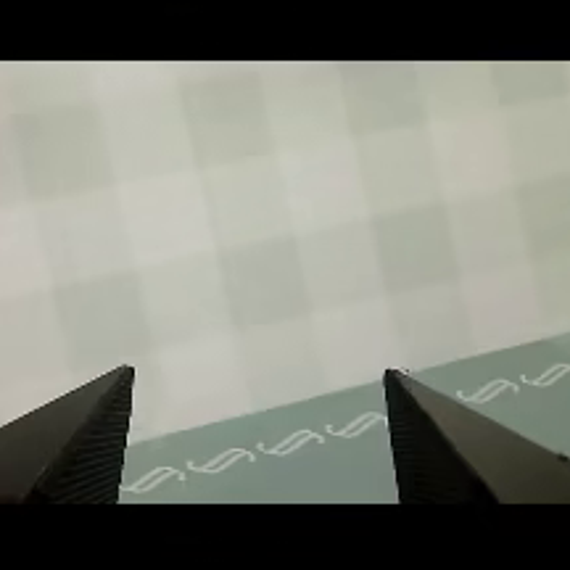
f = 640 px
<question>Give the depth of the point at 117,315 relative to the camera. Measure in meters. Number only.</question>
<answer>0.301</answer>
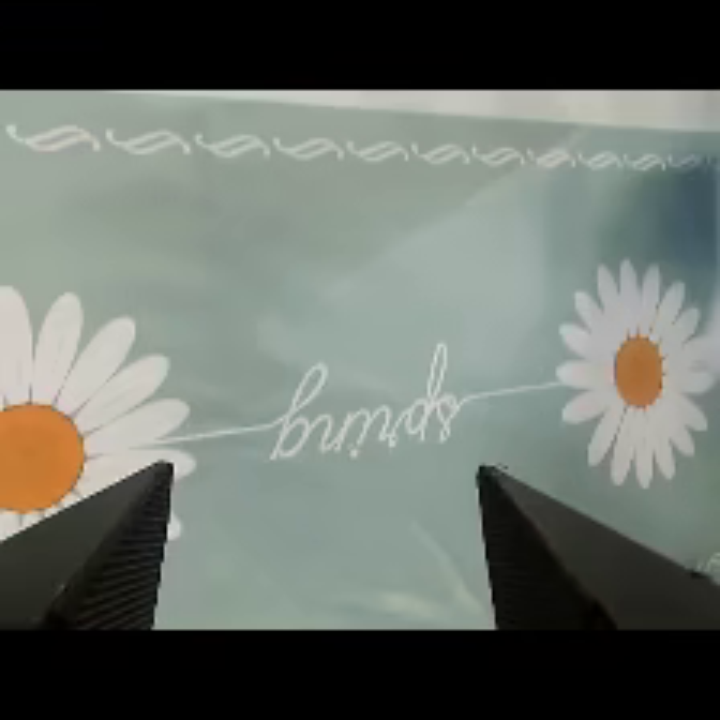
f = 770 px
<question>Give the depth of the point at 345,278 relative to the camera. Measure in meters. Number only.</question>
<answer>0.338</answer>
